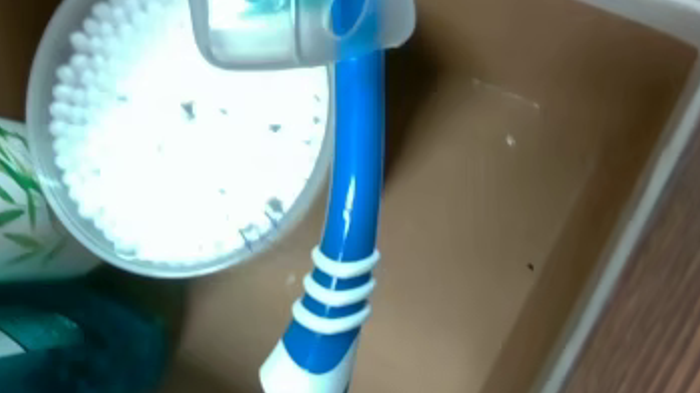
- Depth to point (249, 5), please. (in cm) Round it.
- It's about 7 cm away.
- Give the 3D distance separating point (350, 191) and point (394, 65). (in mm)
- roughly 154 mm
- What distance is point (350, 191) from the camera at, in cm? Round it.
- 8 cm from the camera.
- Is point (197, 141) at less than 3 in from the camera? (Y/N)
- N
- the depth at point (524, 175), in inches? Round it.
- Somewhere near 8 in.
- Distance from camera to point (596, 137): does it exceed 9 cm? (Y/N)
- Y
